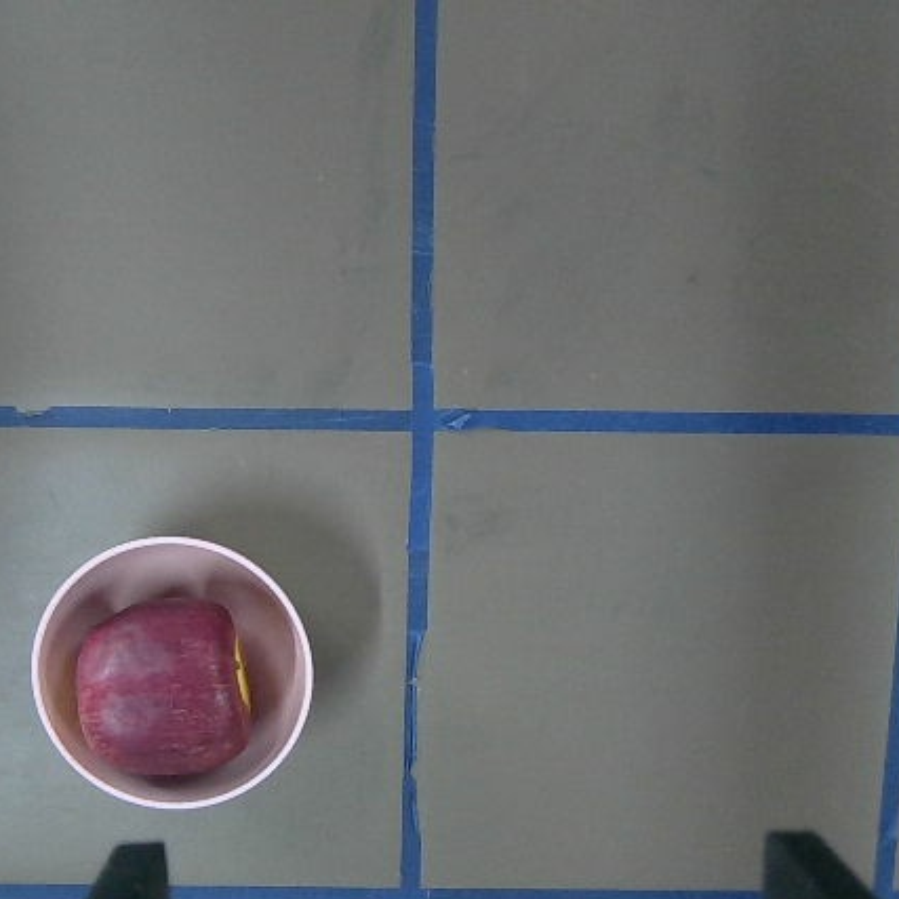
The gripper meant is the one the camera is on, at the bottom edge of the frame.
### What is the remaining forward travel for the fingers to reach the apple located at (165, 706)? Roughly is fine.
About 0.23 meters along the axis.

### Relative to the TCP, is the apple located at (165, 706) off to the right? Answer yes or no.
no

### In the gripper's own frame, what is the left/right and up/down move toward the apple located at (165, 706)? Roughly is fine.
Move 0.10 meters left and 0.05 meters down.

